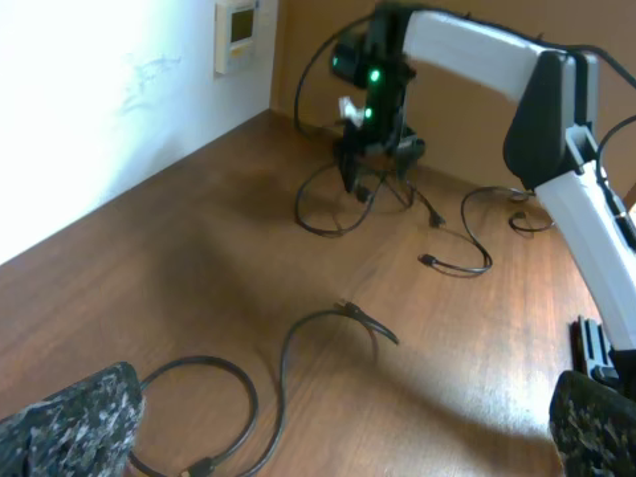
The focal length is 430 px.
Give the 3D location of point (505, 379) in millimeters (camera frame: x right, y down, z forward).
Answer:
(247, 186, 545)

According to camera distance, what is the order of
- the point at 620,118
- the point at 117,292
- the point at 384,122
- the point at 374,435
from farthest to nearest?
the point at 620,118 → the point at 384,122 → the point at 117,292 → the point at 374,435

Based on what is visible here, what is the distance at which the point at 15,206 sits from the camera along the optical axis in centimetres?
55.9

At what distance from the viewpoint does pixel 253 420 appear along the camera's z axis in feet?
1.488

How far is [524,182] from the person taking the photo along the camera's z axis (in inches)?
18.03

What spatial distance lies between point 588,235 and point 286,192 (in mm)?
517

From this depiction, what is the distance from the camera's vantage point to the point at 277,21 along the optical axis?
0.972 meters

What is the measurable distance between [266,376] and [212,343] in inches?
3.12

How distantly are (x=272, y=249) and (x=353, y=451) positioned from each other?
327 mm

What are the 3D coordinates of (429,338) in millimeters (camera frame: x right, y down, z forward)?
(155, 138, 581)

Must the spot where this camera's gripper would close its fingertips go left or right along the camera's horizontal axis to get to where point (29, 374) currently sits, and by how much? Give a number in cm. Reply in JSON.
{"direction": "left", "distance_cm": 30.2}

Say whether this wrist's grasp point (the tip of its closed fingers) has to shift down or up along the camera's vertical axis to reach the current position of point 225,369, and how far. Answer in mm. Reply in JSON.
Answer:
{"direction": "down", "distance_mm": 115}

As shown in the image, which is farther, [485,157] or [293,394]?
[485,157]

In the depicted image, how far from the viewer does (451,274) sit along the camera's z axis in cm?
69.8

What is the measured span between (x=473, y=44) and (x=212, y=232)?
45.2 centimetres

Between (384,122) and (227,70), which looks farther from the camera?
(227,70)

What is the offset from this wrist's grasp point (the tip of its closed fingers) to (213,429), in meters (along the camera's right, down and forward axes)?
(-0.112, 0.160, 0.349)

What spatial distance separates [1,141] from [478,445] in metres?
0.638

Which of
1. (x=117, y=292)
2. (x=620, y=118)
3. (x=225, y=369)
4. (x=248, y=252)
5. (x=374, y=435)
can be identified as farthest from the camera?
(x=620, y=118)

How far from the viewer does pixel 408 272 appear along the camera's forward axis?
0.684 m

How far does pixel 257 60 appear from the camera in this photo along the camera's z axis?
95.4 cm

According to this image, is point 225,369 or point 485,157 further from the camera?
point 485,157

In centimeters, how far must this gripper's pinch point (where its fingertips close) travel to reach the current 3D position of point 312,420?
40.5

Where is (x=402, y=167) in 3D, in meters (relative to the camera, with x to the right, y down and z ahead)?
(0.142, -0.118, 0.711)

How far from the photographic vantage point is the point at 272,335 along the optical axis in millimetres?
547

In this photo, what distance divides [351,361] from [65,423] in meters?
0.486

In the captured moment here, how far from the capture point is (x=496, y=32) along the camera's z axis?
0.462 m
